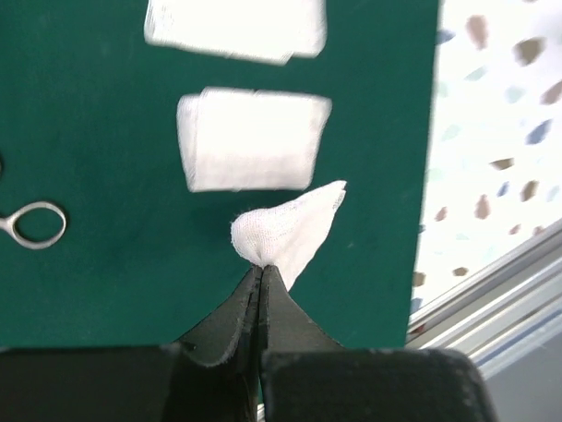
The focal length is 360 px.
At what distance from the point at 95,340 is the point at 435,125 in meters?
0.23

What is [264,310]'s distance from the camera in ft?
0.32

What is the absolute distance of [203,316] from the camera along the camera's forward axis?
0.719ft

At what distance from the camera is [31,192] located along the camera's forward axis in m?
0.17

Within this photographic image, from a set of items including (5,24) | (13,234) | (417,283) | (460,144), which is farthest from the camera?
(417,283)

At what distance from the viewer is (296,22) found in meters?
0.17

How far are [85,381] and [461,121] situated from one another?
0.23m

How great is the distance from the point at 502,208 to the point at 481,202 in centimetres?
2.2

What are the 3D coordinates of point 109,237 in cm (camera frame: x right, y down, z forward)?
(-8.8, 1.4, 18.4)

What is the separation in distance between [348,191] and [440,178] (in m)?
0.07

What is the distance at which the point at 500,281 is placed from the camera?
0.958 ft

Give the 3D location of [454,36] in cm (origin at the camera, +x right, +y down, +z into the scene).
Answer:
(9.4, -9.5, 19.2)

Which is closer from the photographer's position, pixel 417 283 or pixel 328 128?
pixel 328 128

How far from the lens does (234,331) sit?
8.2cm

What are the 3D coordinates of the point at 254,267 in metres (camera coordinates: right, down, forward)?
(-0.010, 0.022, 0.141)

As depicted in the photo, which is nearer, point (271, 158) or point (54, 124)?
point (54, 124)

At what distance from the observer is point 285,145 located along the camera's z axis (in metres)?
0.19

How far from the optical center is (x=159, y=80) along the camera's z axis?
16.1 centimetres

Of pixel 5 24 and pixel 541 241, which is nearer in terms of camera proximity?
pixel 5 24

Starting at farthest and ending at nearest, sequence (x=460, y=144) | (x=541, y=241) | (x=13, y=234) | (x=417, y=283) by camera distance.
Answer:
(x=541, y=241), (x=417, y=283), (x=460, y=144), (x=13, y=234)

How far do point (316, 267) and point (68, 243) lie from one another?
0.14 m

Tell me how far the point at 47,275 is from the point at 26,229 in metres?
0.03

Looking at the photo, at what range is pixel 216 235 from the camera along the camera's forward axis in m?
0.20
